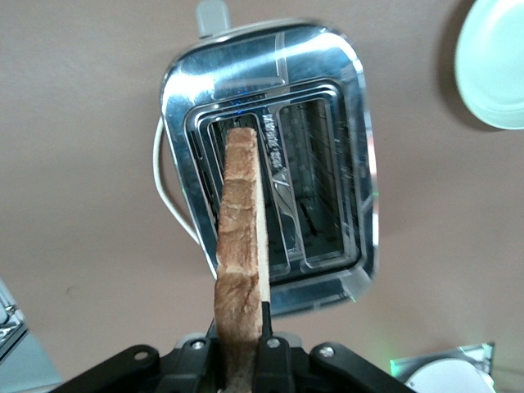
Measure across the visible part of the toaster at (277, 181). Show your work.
Actual size ≈ 23.9 cm
Edges: (251, 25), (299, 310)
Size in the image = √((299 - 251)² + (310 - 25)²) = 289 px
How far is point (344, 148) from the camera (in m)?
0.242
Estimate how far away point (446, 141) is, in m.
0.435
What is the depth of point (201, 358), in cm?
10.9
